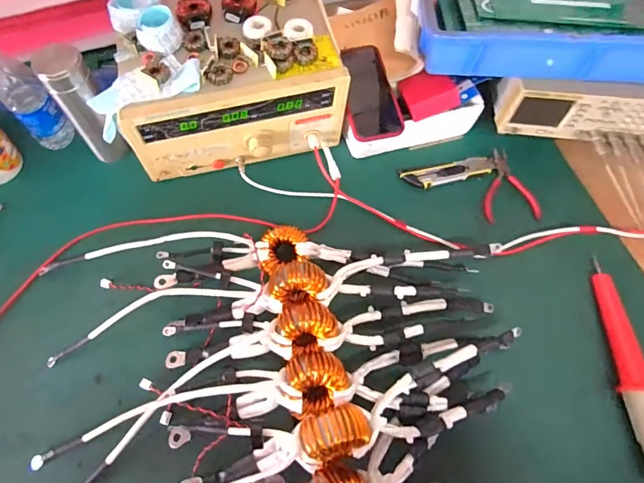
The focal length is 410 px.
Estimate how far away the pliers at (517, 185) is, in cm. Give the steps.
Edges: (494, 150), (493, 222)
Physical size parallel to the image plane: about 11.3 cm
Size in the image = sqrt((494 - 493)^2 + (222 - 150)^2) = 72 px
Distance = focal length * physical size / size in the image = 410 * 11.3 / 72 = 64.3 cm
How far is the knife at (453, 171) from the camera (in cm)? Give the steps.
Edges: (404, 181), (496, 163)
Physical size parallel to the image plane: about 15.1 cm
Size in the image = sqrt((496 - 404)^2 + (181 - 163)^2) = 94 px
Distance = focal length * physical size / size in the image = 410 * 15.1 / 94 = 65.9 cm
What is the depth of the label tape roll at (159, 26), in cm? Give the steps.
Edges: (159, 4), (159, 54)
Physical size parallel to the image plane: about 6.9 cm
Size in the image = 54 - 4 = 50 px
Distance = focal length * physical size / size in the image = 410 * 6.9 / 50 = 56.6 cm
